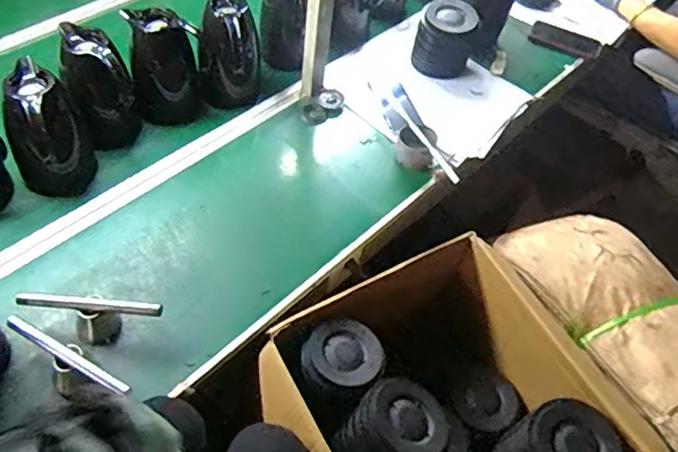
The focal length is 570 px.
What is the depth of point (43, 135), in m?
0.911
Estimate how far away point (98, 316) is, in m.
0.782
